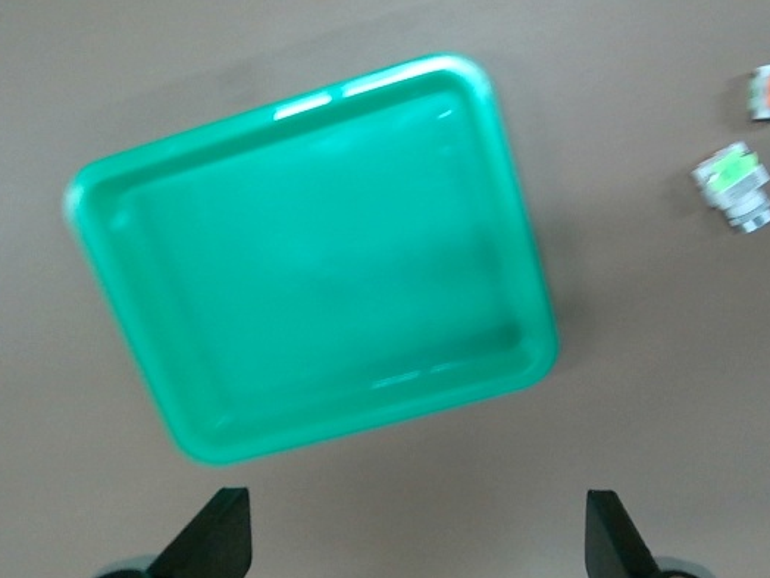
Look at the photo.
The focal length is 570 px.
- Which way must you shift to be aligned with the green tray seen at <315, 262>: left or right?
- left
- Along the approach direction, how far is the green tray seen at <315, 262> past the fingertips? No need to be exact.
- about 31 centimeters
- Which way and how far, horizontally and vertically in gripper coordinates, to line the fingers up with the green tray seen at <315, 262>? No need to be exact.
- left 11 centimeters / up 6 centimeters
